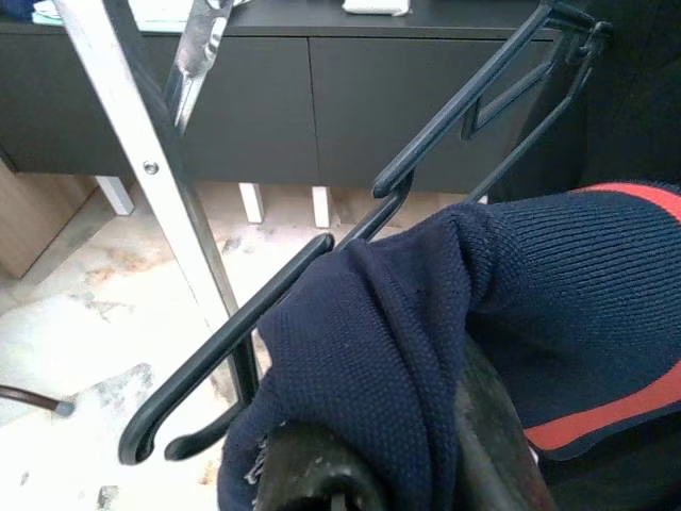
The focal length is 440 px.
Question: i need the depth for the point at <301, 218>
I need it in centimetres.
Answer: 119.6 cm from the camera.

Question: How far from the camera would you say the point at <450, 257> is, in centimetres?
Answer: About 6.7 cm from the camera.

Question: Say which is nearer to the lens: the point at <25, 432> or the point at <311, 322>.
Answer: The point at <311, 322> is the nearer one.

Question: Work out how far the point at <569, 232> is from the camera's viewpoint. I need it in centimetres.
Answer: It's about 7.2 cm away.

